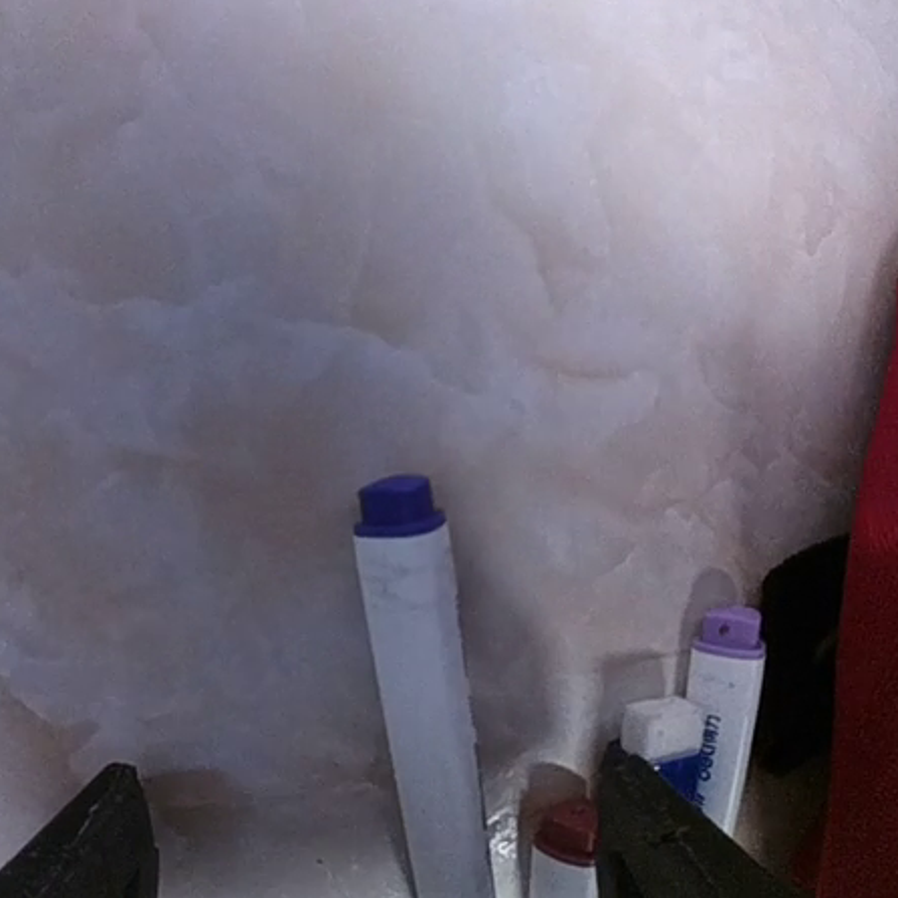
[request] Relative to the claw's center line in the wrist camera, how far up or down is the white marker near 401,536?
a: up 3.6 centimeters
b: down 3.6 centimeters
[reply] a: up 3.6 centimeters
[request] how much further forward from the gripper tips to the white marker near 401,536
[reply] 1.5 centimeters.
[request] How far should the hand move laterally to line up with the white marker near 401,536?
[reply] Right 0.3 centimeters.
